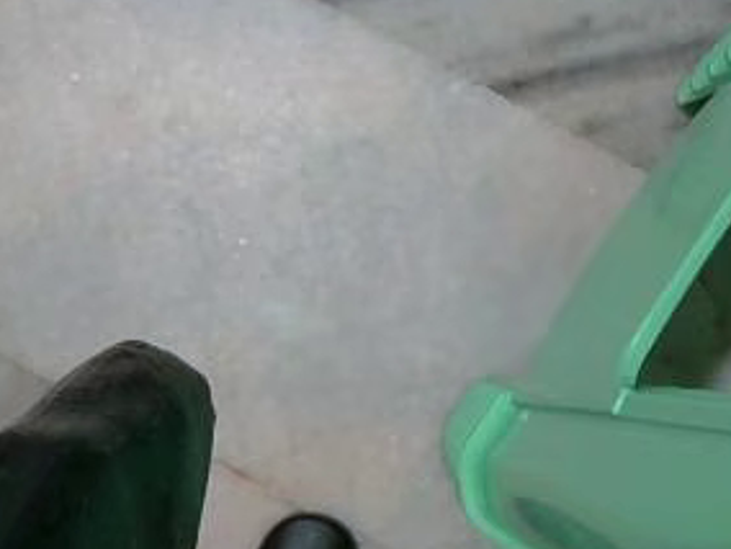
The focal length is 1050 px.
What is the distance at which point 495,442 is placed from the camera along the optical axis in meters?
0.505

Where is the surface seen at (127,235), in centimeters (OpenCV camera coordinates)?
(-15.0, -2.3, 68.1)

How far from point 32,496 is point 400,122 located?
625 mm

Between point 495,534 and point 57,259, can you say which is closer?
point 495,534

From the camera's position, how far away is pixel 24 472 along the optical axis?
7.3 centimetres

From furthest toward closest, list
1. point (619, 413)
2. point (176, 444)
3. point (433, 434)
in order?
point (433, 434) → point (619, 413) → point (176, 444)

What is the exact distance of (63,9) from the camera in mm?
693

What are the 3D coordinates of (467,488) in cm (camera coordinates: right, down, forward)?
(5.0, 10.6, 50.8)

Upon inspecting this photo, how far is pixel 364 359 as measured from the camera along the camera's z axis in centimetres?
67.2

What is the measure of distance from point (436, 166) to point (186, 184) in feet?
0.525

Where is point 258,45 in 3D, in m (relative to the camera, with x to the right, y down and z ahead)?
(-0.067, -0.147, 0.689)

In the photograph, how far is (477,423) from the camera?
1.691ft

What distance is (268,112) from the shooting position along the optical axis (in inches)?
27.00

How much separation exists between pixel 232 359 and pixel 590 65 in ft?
0.991

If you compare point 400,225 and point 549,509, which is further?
point 400,225

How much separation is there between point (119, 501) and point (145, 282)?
0.612m

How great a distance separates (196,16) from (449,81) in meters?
0.167

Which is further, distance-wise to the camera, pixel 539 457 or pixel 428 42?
pixel 428 42

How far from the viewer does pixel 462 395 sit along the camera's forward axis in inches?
26.24

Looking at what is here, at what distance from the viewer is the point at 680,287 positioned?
38.9 cm

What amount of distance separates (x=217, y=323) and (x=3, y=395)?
140 millimetres

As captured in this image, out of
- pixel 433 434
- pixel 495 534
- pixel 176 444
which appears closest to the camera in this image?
pixel 176 444

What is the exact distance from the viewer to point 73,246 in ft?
2.236
